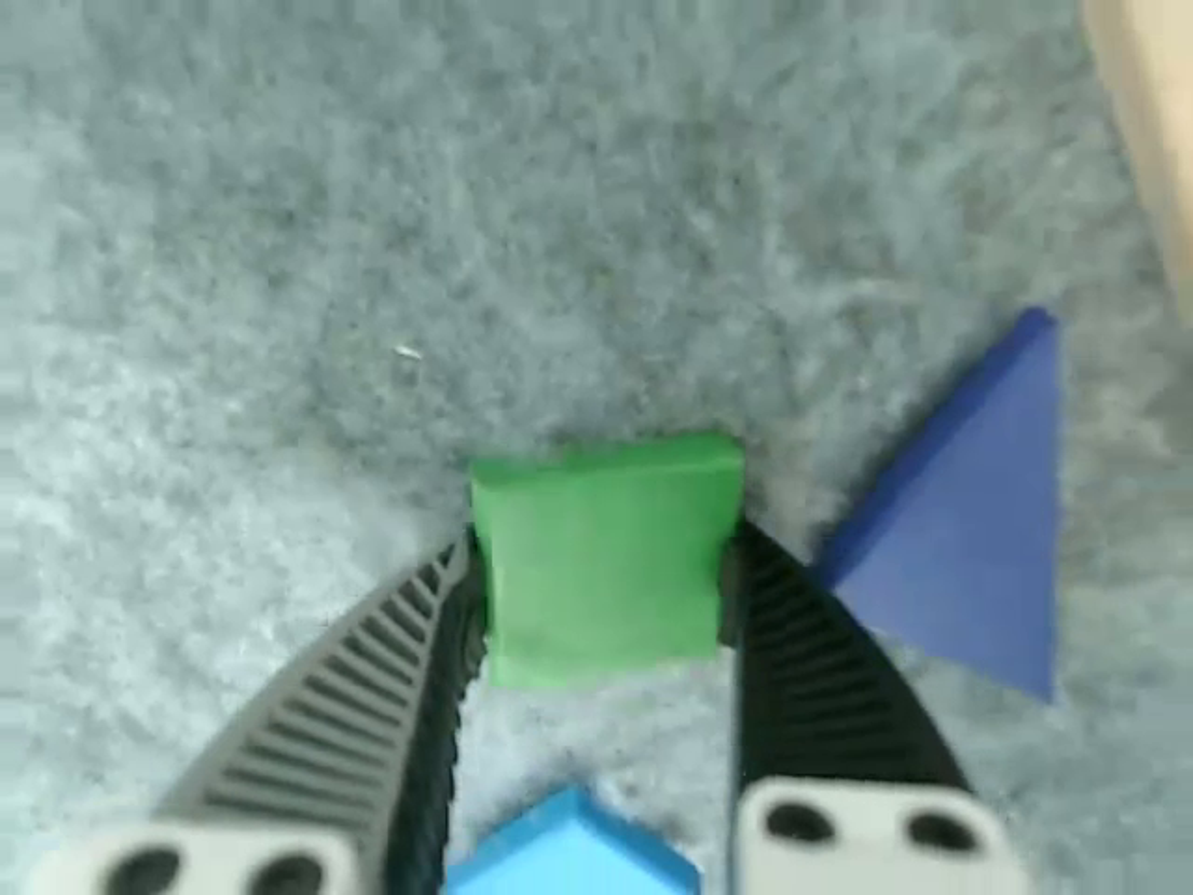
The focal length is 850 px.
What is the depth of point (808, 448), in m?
0.13
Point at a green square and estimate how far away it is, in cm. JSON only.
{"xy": [603, 515], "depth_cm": 11.7}
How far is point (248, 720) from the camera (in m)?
0.09
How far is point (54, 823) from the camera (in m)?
0.16
